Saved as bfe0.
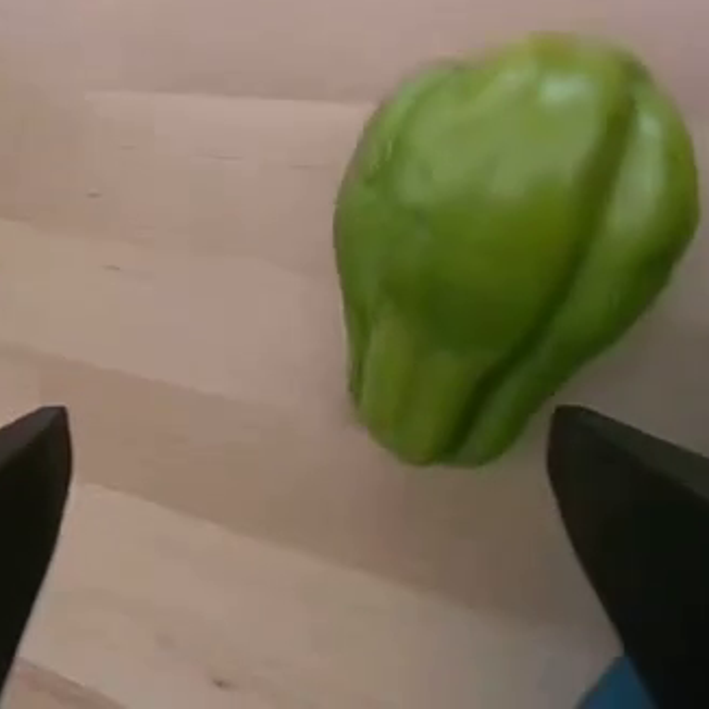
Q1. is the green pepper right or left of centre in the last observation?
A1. right

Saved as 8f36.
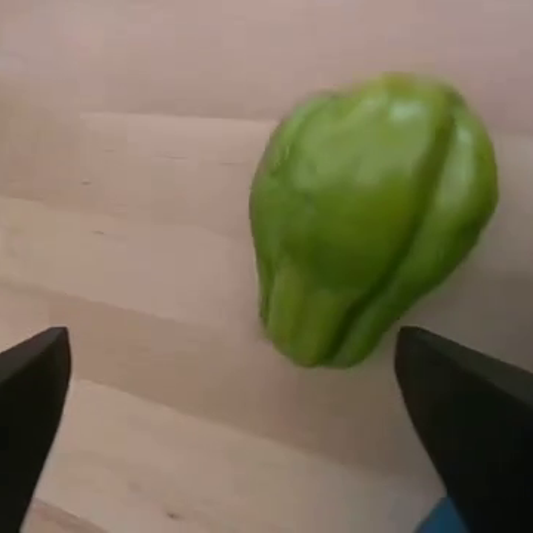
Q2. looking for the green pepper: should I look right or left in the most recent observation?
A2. right

